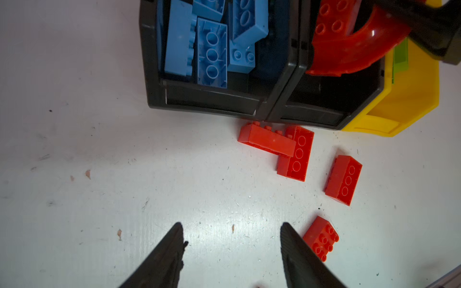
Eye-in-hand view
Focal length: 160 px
(1) i need the depth for the yellow bin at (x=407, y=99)
[cm]
Solution: 25.5
(2) teleop check: sideways distance from claw to the yellow bin, in cm? Positive means right.
Solution: +28.0
